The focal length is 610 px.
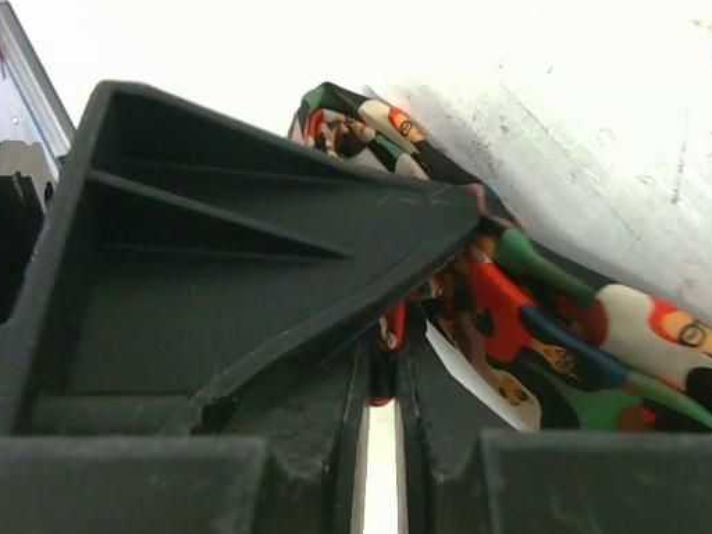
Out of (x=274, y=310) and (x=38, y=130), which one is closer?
(x=274, y=310)

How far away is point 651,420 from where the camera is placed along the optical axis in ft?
0.356

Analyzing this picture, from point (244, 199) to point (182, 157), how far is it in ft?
0.048

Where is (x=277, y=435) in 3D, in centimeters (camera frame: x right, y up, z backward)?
(-1.0, -2.2, -7.9)

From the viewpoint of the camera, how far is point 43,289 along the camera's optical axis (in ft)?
0.285

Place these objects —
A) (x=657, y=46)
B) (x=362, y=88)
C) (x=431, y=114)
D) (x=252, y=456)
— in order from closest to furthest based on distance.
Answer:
1. (x=252, y=456)
2. (x=657, y=46)
3. (x=431, y=114)
4. (x=362, y=88)

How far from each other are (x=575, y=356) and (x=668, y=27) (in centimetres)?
6.2

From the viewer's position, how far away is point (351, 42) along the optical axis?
0.164 m

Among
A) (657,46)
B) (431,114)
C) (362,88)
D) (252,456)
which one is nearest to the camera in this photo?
(252,456)

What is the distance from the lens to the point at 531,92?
4.72 inches

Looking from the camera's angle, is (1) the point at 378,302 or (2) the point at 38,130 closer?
(1) the point at 378,302

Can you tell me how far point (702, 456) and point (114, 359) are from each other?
8.5 centimetres

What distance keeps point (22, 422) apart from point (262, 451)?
0.173 ft

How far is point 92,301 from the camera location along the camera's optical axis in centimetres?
10.1

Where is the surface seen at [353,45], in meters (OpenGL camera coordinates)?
(0.000, 0.060, -0.163)

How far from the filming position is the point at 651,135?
0.335ft

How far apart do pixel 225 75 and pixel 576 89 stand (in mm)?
158

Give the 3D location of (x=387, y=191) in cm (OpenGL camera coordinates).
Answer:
(0.7, 1.6, -13.1)

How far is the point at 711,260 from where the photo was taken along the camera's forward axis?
0.100m

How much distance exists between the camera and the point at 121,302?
0.103 meters

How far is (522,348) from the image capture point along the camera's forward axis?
128 millimetres

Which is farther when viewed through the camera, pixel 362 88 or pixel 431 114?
pixel 362 88

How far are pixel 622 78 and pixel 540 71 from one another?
0.71 inches
